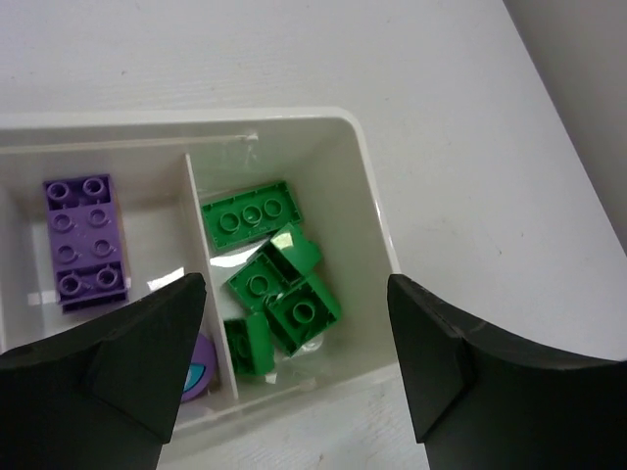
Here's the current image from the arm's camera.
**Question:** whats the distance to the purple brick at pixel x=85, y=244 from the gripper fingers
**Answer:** 0.117m

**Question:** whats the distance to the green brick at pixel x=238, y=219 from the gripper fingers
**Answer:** 0.117m

